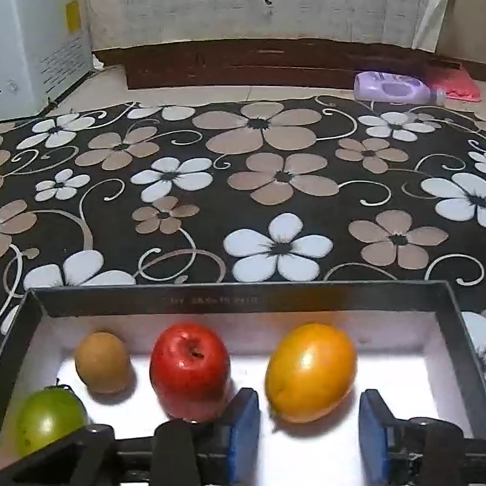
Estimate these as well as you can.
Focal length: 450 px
The smooth oval yellow fruit at (310,373) appears at a camera distance of 0.152 metres.
The physical width of the smooth oval yellow fruit at (310,373) comes out to 0.032 metres.
